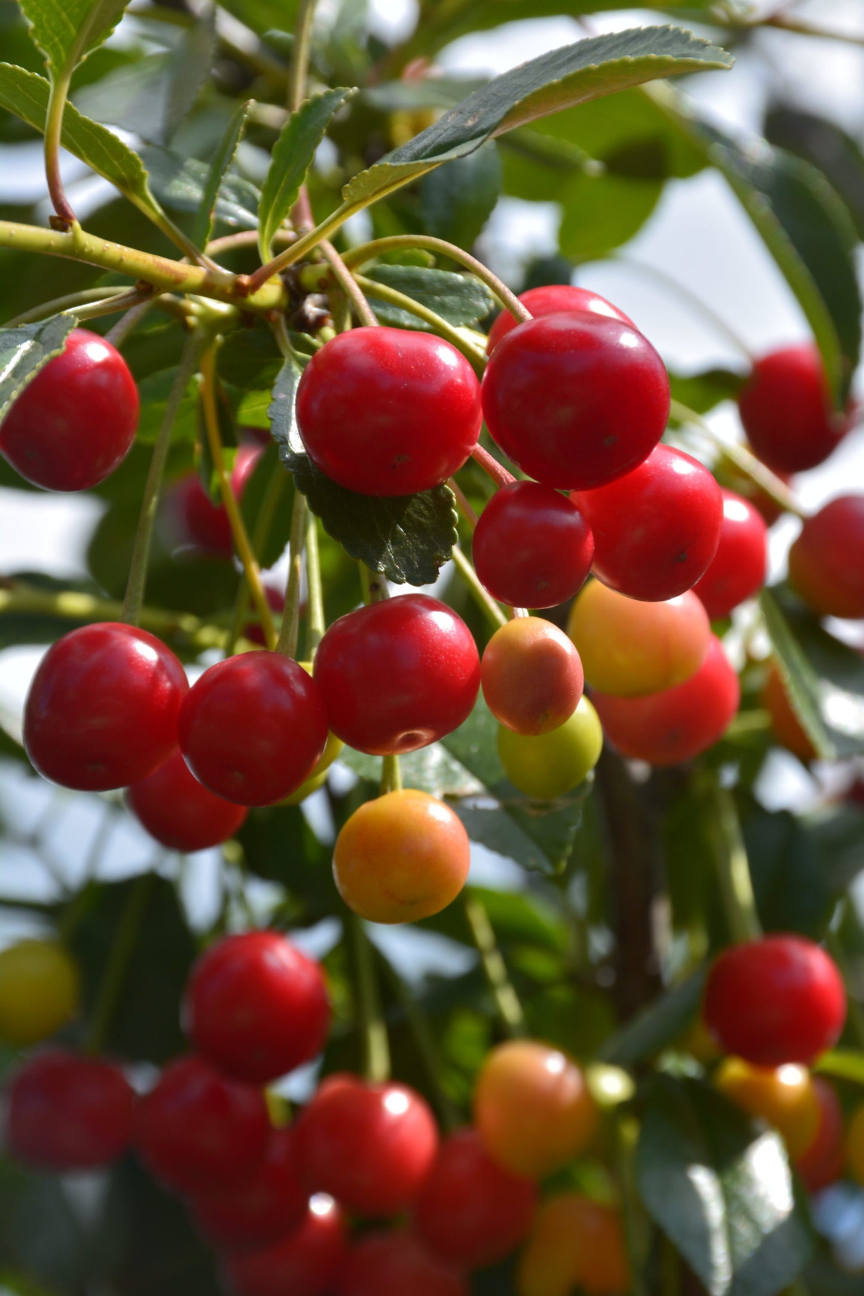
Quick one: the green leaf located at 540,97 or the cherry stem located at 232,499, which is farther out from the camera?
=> the cherry stem
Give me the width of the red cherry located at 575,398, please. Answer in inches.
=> 0.7in
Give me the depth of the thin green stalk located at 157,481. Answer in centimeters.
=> 20.3cm
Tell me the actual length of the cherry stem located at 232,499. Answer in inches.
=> 1.4in
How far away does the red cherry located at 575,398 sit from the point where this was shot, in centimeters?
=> 18.0cm
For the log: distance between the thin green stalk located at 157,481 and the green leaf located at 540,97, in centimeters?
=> 5.8cm
